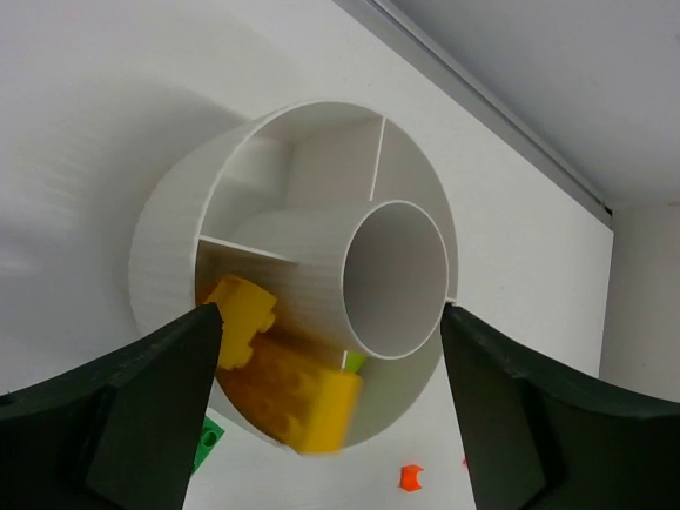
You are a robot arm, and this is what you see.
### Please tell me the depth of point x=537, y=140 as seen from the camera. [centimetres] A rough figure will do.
53 centimetres

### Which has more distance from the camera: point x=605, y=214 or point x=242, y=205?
point x=605, y=214

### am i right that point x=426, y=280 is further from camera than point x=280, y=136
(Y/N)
N

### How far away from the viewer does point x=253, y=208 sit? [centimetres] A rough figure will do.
25 centimetres

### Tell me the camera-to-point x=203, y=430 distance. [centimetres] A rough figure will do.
24 centimetres

